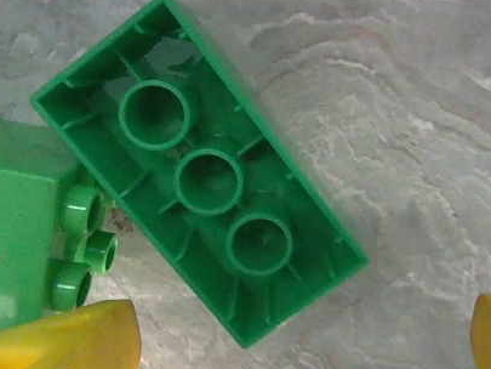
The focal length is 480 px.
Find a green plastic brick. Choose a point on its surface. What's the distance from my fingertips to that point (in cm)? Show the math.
Where the fingertips would meet: pixel (306, 320), depth ≈ 9.3 cm
Green plastic brick: pixel (155, 111), depth ≈ 9.5 cm
Ahead = object depth − fingertip depth = 9.5 − 9.3 = 0.2 cm
Right of the fingertips ≈ -3.0 cm
Down from the fingertips ≈ -4.1 cm
Distance = √(ahead² + right² + down²) = √(0.2² + (-3.0)² + (-4.1)²) = 5.1 cm
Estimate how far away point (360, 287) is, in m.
0.12
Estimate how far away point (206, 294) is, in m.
0.09
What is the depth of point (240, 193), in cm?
9.1
